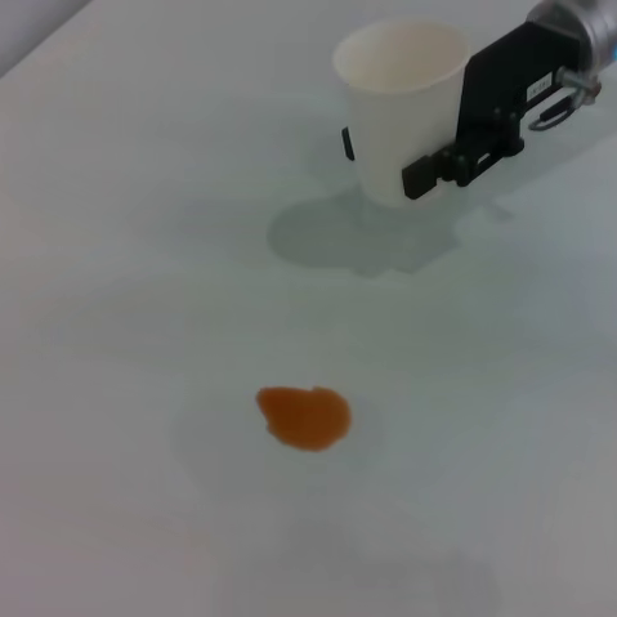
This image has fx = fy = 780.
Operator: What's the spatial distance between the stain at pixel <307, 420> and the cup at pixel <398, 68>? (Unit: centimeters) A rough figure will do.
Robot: 20
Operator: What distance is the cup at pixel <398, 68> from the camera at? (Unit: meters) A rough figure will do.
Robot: 0.45
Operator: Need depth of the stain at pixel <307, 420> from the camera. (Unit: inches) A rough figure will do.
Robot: 16
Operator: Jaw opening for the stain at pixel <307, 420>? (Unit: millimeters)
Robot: 44
